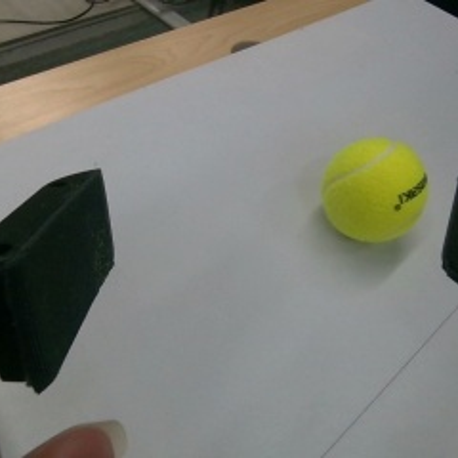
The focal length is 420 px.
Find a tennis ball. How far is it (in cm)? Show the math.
Location: (374, 189)
Edge pixels: (321, 190), (428, 190)
Size in the image = 428 - 321 = 107 px
Actual size ~ 6.3 cm
Depth = focal length * actual size / size in the image = 420 * 6.3 / 107 = 24.7 cm
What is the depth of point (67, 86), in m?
0.39
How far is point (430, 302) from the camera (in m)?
0.26
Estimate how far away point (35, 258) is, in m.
0.07
